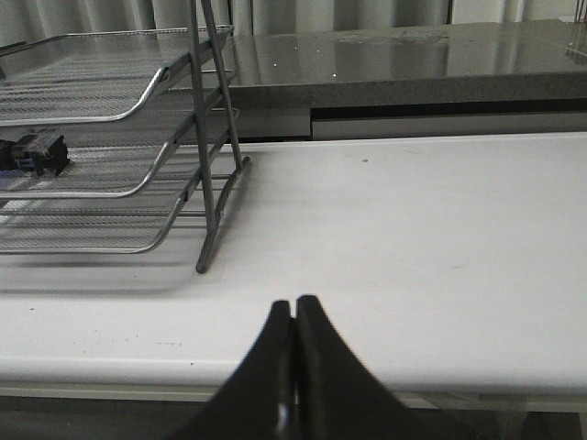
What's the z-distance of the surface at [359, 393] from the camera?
~7.1 cm
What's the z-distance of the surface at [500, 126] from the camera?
~70.6 cm
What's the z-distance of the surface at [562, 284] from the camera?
~39.5 cm
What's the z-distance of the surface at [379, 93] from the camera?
~69.2 cm
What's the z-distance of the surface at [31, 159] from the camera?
~41.4 cm
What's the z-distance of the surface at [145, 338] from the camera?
~36.9 cm
